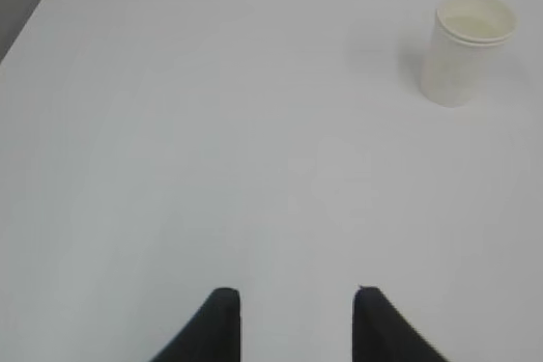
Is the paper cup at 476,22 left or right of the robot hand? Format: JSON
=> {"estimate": "right"}
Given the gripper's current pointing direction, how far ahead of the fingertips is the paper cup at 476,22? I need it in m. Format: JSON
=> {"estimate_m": 0.396}
